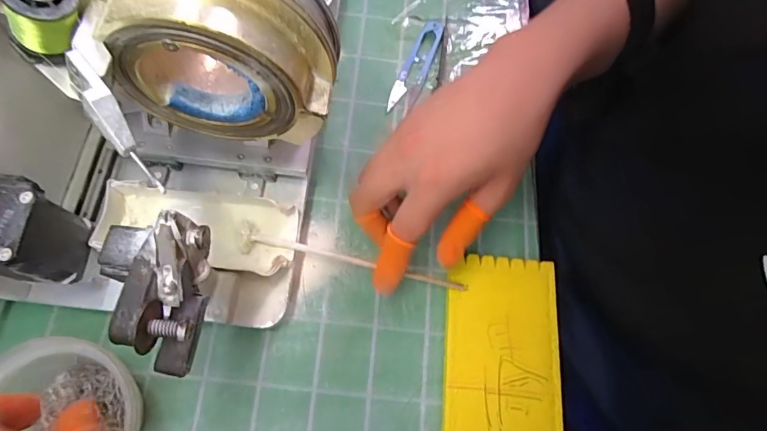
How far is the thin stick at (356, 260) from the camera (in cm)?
32.2
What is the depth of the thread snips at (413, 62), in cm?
40.4
